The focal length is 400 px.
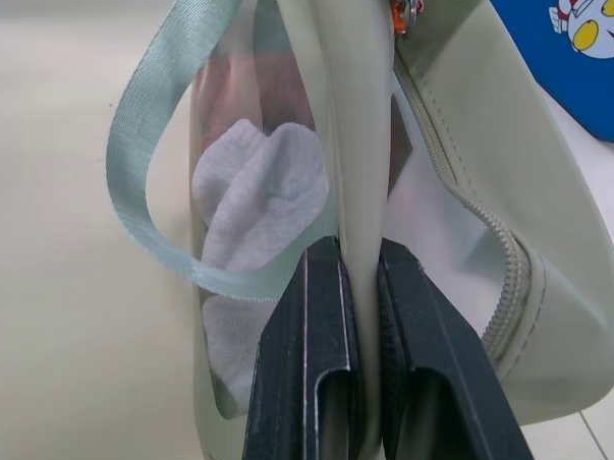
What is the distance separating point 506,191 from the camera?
107 millimetres

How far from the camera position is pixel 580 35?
379 mm

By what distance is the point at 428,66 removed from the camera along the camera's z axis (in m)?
0.12

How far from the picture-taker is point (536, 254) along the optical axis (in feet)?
0.27

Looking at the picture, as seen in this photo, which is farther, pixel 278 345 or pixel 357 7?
pixel 357 7

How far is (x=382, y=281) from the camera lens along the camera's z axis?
71mm

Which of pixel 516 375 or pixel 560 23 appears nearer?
pixel 516 375

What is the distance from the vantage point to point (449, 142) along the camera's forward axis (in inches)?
4.38

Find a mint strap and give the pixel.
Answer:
(156, 107)

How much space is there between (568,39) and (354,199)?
43.6cm

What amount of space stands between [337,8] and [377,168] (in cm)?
3.8

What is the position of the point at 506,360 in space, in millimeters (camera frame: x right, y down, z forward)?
(38, 25, 76)

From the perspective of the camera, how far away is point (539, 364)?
0.08 meters

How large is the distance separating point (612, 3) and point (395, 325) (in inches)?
17.53

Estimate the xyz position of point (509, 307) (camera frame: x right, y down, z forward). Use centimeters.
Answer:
(3.8, 1.5, 7.5)

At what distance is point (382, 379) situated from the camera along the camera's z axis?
67mm

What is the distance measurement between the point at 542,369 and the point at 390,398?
0.121 ft

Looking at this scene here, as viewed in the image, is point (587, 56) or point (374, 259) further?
point (587, 56)
